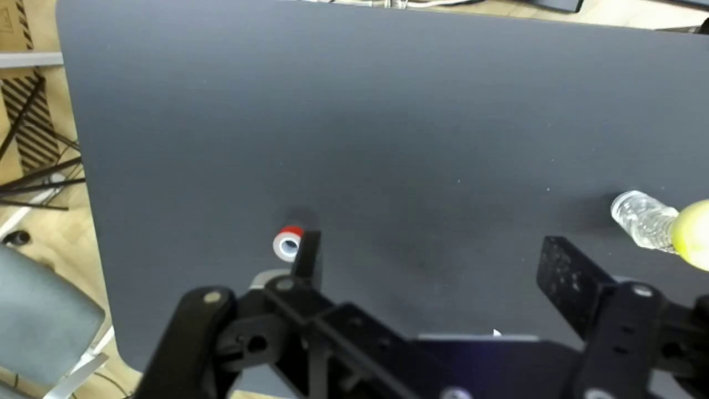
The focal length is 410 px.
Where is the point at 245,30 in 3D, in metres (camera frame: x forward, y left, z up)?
(0.534, 0.146, 0.224)

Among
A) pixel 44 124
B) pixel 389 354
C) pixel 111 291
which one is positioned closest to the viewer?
pixel 389 354

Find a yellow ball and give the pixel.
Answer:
[695,235]

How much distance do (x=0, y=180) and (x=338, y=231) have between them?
4.987ft

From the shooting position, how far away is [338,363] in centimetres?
9.3

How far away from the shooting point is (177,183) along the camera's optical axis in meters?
0.63

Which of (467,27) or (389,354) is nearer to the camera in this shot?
(389,354)

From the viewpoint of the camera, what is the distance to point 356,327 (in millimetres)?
91

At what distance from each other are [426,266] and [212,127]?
38.1 centimetres

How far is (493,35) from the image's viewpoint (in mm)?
501

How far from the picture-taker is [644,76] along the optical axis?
497 mm

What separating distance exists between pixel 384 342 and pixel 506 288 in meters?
0.60

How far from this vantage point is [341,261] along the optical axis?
0.65 meters

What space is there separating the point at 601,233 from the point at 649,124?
0.516ft

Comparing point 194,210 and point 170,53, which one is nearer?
point 170,53

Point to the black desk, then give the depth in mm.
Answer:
[165, 110], 588 mm

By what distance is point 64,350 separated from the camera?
1.26 metres

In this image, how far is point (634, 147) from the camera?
52.9 cm

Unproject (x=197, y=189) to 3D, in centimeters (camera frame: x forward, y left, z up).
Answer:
(63.0, 24.7, 1.8)
